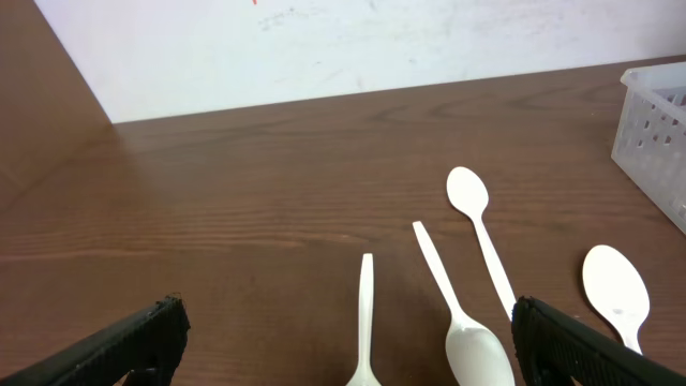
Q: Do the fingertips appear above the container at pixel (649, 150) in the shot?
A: No.
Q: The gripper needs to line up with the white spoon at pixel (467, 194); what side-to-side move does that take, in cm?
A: 12.2 cm to the right, approximately.
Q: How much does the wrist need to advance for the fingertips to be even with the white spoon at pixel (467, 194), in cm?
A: Approximately 24.1 cm.
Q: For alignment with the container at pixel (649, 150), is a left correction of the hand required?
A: No.
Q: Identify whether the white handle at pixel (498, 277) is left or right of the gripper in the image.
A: Looks like right.
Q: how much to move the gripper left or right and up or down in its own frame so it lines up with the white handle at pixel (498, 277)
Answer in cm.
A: The gripper should go 12.2 cm to the right and 10.8 cm down.
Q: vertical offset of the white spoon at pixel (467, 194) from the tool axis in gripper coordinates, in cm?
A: For the arm to point straight at the white spoon at pixel (467, 194), its up/down shift in the tool frame is 8.2 cm down.
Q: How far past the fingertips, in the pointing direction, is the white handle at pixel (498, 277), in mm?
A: 147 mm more.
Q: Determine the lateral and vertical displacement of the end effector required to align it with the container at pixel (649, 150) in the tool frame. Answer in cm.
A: Aligning the claw with the container at pixel (649, 150) in the gripper's own frame takes 26.6 cm to the right and 2.7 cm down.
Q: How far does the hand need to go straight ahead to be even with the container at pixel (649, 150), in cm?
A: Around 21.8 cm forward.
